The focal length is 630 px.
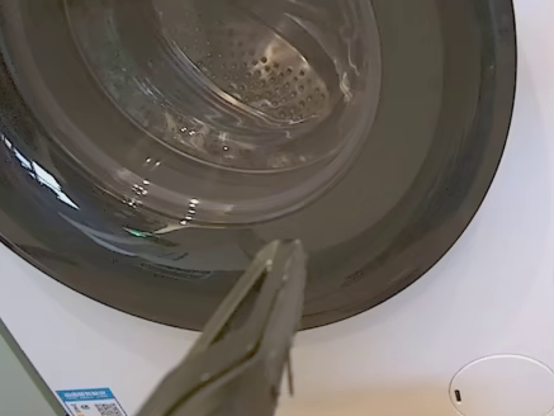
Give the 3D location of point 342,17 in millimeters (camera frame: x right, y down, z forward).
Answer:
(48, -143, 461)

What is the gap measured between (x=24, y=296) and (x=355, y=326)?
329mm

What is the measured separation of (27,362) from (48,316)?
101 mm

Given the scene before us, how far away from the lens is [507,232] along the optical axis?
51.5cm

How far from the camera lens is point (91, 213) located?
23.60 inches

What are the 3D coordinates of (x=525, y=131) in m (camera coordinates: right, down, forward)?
(0.192, -0.059, 0.461)

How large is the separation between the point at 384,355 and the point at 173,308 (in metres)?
0.204

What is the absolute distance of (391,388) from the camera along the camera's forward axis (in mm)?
650

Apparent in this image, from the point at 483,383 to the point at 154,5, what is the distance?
0.464 meters

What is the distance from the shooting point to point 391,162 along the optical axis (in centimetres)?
48.3

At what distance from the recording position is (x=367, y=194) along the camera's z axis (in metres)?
0.505

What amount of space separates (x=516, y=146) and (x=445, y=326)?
201mm

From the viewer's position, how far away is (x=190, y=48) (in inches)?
20.79

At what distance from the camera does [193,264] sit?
1.933 feet

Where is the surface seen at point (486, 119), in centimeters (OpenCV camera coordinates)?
(14.7, -6.3, 42.6)

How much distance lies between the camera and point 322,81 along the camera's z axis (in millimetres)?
505

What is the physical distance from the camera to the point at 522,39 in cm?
42.3

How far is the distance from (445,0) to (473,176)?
13.2 cm
